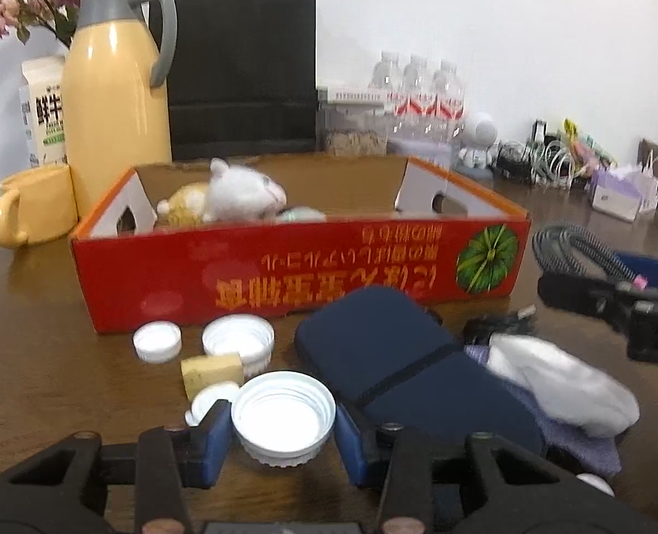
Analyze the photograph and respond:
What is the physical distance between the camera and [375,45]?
697 millimetres

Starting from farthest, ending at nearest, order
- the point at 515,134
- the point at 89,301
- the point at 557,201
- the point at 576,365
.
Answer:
the point at 515,134
the point at 557,201
the point at 89,301
the point at 576,365

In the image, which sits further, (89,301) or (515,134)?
(515,134)

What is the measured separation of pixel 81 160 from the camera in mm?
416

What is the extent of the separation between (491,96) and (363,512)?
879 millimetres

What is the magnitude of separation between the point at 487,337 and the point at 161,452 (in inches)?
7.80

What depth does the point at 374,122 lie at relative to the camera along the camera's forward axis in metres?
0.626

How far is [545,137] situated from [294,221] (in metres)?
0.833

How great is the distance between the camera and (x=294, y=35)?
549 millimetres

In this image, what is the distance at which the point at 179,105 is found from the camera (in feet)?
1.821

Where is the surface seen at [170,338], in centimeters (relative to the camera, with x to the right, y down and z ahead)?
(-9.5, 4.2, 23.0)

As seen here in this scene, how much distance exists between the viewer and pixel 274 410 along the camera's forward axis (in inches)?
5.52

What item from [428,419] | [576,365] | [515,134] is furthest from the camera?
[515,134]

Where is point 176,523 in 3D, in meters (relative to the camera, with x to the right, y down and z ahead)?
(-0.025, 0.042, 0.055)

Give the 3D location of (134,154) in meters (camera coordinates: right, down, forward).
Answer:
(-0.225, -0.139, 0.435)

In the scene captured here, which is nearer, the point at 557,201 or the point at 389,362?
the point at 389,362

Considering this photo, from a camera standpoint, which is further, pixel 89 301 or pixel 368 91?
pixel 368 91

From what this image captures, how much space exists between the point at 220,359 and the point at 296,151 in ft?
1.592

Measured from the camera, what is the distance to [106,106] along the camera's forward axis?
39.6 cm

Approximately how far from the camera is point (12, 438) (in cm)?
15.4

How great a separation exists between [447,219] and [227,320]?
158mm

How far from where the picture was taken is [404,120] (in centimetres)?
71.9

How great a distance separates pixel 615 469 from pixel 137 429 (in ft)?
0.809
